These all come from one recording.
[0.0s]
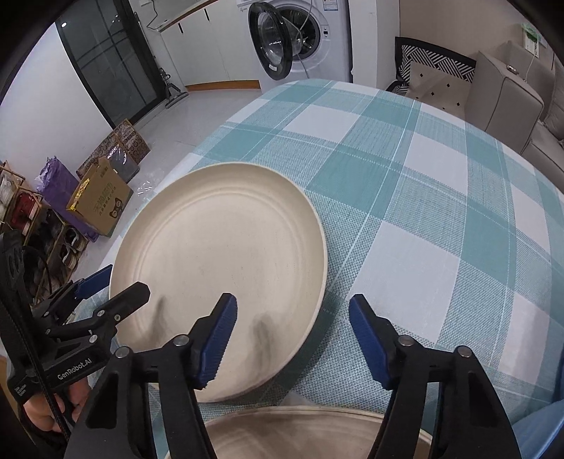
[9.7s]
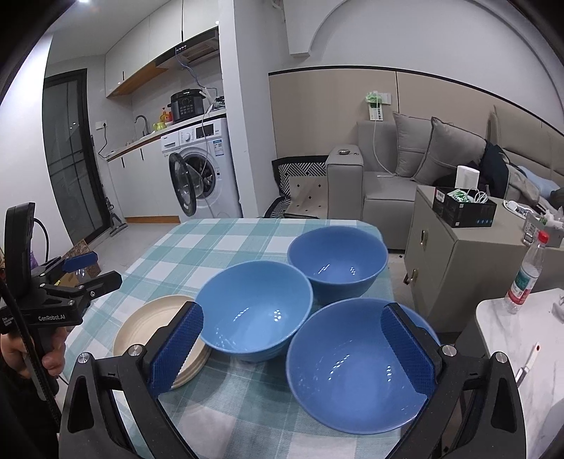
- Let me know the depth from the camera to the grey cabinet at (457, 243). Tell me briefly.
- About 0.416 m.
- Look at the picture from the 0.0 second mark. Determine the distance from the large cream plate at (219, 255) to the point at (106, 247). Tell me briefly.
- 1.178 m or so.
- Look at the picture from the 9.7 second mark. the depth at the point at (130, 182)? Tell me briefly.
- It's 1.784 m away.
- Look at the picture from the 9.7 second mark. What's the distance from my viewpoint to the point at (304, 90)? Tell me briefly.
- About 1.426 m.
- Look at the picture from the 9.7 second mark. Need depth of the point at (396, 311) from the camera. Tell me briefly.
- Estimated at 0.092 m.
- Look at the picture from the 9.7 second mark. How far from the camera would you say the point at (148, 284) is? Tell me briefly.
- About 0.450 m from the camera.
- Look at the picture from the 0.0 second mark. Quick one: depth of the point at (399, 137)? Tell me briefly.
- It's 0.211 m away.
